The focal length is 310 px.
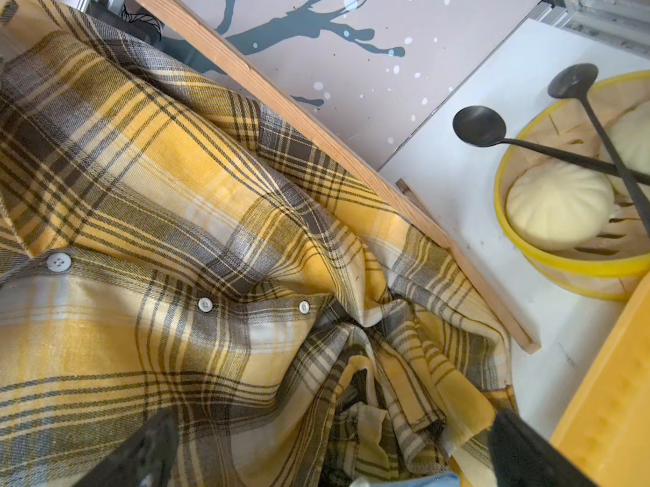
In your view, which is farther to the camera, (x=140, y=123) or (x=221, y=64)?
(x=140, y=123)

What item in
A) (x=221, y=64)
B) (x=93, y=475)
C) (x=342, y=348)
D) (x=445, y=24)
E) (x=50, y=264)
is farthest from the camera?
(x=445, y=24)

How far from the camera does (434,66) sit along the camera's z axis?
500 mm

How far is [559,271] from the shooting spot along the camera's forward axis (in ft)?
0.840

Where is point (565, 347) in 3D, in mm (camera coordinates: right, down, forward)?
(207, 83, 266)

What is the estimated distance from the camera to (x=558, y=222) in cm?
25.2

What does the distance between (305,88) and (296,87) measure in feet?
0.049

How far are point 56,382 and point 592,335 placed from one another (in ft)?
1.347

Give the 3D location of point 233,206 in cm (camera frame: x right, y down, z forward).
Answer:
(-8.5, -3.3, 29.4)

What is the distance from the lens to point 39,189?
224 millimetres

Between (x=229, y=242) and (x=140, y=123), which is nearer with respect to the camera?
(x=140, y=123)

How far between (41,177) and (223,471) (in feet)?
0.871

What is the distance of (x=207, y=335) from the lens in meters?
0.293

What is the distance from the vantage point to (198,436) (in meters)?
0.278

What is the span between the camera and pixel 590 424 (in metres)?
0.212

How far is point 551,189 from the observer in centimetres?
25.5

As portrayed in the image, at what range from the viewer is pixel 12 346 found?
0.689 ft

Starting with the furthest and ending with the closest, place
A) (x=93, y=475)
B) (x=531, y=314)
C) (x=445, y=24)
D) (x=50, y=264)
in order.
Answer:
(x=445, y=24) > (x=531, y=314) > (x=50, y=264) > (x=93, y=475)

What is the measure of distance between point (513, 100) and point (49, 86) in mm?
482

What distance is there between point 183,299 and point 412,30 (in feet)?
1.544

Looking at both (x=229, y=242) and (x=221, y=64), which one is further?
(x=229, y=242)

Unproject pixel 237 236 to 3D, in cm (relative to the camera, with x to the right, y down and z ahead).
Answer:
(-8.6, -0.7, 31.0)

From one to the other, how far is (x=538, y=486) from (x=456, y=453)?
264mm
